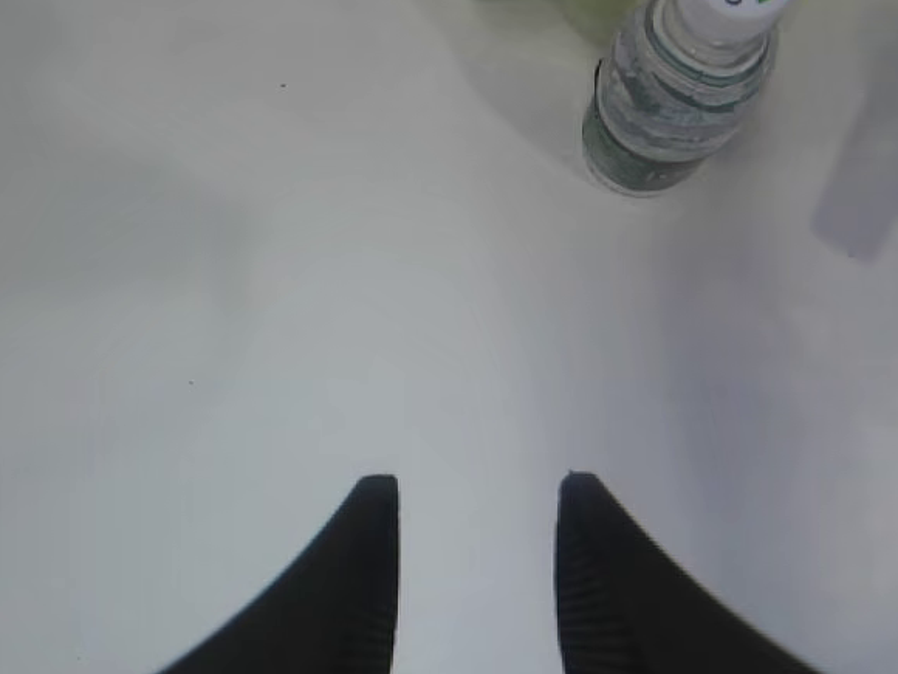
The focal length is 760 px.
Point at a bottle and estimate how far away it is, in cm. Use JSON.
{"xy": [683, 75], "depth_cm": 25.0}
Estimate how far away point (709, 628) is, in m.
0.077
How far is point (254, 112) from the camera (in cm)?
40.4
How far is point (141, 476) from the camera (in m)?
0.404
